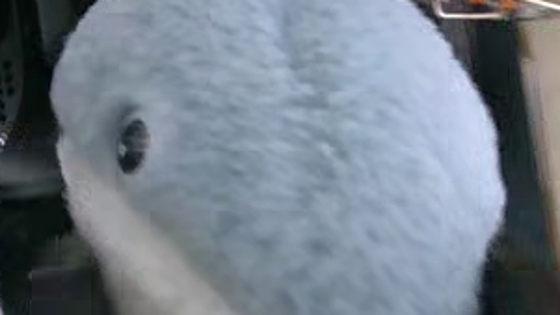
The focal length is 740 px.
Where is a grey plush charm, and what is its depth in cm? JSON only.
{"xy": [287, 219], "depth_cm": 7.1}
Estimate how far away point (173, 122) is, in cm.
7.6
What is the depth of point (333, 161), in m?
0.07
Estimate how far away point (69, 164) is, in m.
0.09
